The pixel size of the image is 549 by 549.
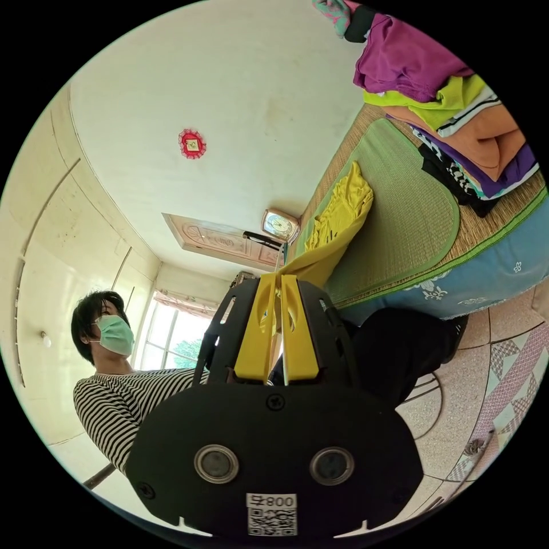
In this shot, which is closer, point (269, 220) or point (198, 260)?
point (269, 220)

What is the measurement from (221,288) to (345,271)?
3.220 m

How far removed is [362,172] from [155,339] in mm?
4423

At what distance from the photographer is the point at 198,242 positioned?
240.4 cm

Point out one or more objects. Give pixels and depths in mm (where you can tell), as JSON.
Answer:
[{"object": "tiled floor", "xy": [503, 366]}, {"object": "shirt", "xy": [337, 226]}, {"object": "green mat", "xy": [400, 211], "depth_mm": 301}]

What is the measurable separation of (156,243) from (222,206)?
1999 mm

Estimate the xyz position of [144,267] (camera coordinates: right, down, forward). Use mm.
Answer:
(-2737, -243, 2655)

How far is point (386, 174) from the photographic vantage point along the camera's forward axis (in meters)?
0.359

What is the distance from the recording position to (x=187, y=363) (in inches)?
116.35

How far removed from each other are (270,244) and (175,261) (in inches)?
98.04

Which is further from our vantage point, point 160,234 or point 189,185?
point 160,234

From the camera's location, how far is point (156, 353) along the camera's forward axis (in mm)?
2875

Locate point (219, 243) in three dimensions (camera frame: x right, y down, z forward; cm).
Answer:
(-86.6, -54.0, 229.9)

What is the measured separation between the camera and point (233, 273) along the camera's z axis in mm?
3044

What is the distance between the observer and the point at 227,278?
11.006ft

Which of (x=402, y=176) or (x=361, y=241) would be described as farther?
(x=361, y=241)

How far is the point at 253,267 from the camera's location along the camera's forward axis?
2675 mm

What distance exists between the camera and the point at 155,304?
315.4cm
